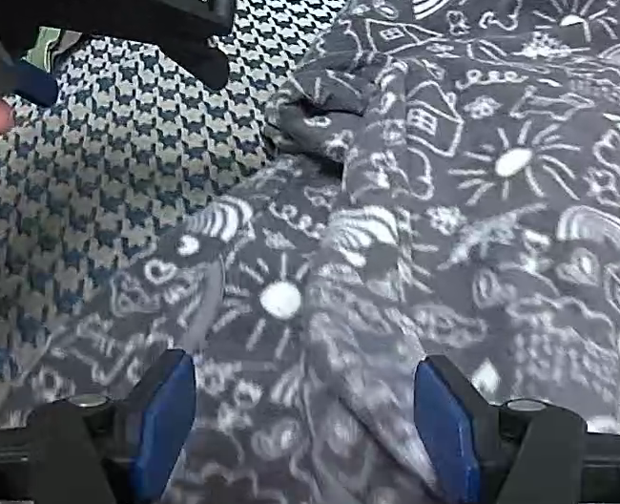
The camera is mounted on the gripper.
Depth reading at the doodle-print garment at pixel (488, 189)?

30.7 centimetres

Camera-to-spot at pixel (90, 308) range?

29.7 centimetres

Depth to the spot at pixel (66, 82), please.

53.0 centimetres

What distance separates the spot at pixel (32, 162) from the camera?

42.4 centimetres

Tell me how far into the scene the spot at pixel (238, 62) sits, measured from the camera.

52.4 centimetres

Taking the spot at pixel (224, 480) as the reference, how far behind it is the spot at pixel (311, 3) in depth?

38.8 centimetres

How far is the spot at pixel (78, 168) from where the picture was taken?

41.8 centimetres

Measure how far the doodle-print garment at pixel (488, 189) and the spot at pixel (311, 3) are from each other.

36.3 centimetres

